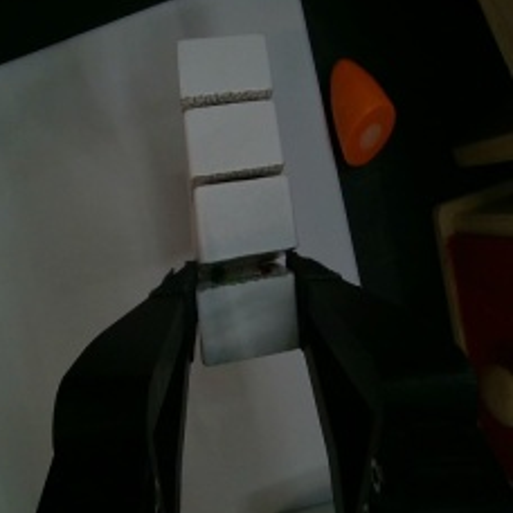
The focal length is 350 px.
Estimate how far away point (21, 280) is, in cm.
18.3
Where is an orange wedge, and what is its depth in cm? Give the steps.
Position in the image: (363, 102)
Opposite edges: (331, 115), (391, 107)
Size in the image = sqrt((391 - 331)**2 + (115 - 107)**2) = 61 px
Physical size ~ 3.0 cm
Depth = focal length * physical size / size in the image = 350 * 3.0 / 61 = 17.2 cm
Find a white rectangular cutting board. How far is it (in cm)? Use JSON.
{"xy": [73, 214], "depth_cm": 18.4}
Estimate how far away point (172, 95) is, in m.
0.188
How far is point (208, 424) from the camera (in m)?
0.189
